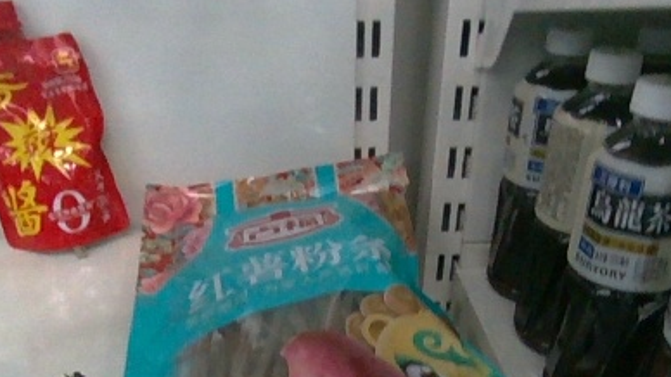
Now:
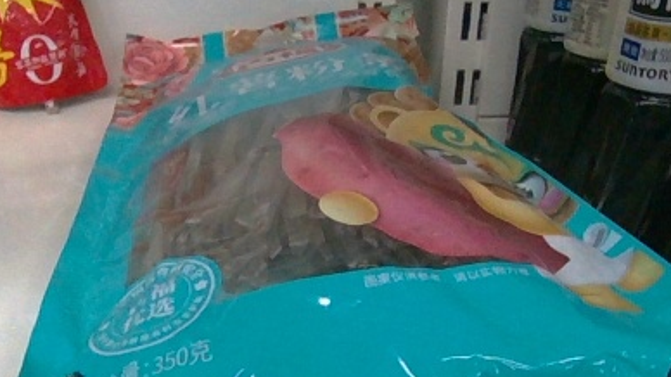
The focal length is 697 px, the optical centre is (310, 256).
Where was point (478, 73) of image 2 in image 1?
[463, 205]
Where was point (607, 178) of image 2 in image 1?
[571, 343]
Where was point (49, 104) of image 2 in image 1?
[78, 249]
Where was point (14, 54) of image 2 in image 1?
[47, 207]
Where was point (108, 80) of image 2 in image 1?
[129, 221]
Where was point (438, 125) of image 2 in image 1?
[420, 331]
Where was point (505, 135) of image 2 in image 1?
[489, 262]
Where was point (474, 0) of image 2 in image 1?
[459, 146]
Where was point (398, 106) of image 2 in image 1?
[386, 313]
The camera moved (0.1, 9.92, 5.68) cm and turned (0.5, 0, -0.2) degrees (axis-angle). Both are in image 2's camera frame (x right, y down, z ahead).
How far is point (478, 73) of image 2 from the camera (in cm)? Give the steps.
In image 1: (463, 205)
Lens distortion: small
Without the rotation = (463, 205) rotated by (-0.5, 0, 0.2) degrees = (463, 212)
Disparity in y = 212 - 73 = 139 px
Pixels from centre = 212 - 256 = -44 px
Depth = (focal length × move down - pixels from centre × move ahead) / disparity = (697 × 9.92 - (-44) × 5.68) / 139 = (6914.24 - (-249.92)) / 139 = 7164.16 / 139 = 51.5 cm
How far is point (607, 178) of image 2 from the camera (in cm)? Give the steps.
In image 1: (571, 343)
Lens distortion: small
Without the rotation = (571, 343) rotated by (-0.5, 0, 0.2) degrees = (571, 350)
Disparity in y = 350 - 178 = 172 px
Pixels from centre = 350 - 256 = 94 px
Depth = (focal length × move down - pixels from centre × move ahead) / disparity = (697 × 9.92 - 94 × 5.68) / 172 = (6914.24 - 533.92) / 172 = 6380.32 / 172 = 37.1 cm
